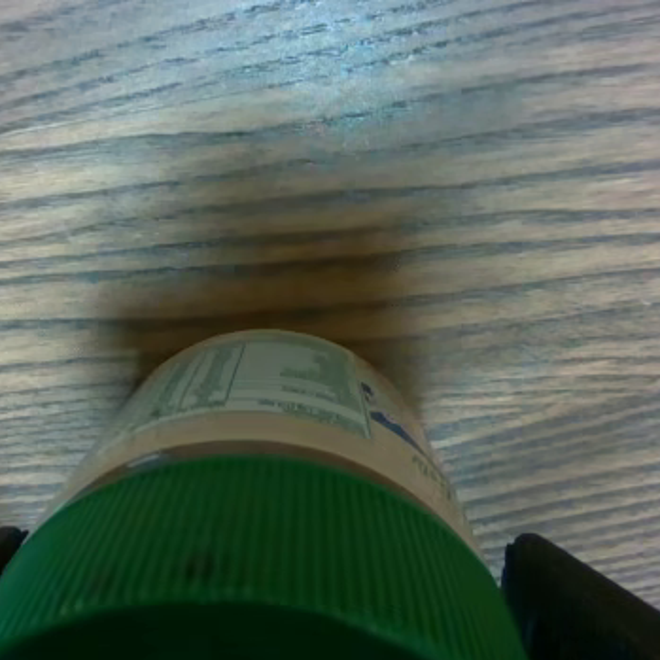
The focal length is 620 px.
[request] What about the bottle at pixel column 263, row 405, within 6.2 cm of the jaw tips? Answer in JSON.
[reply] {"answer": true}
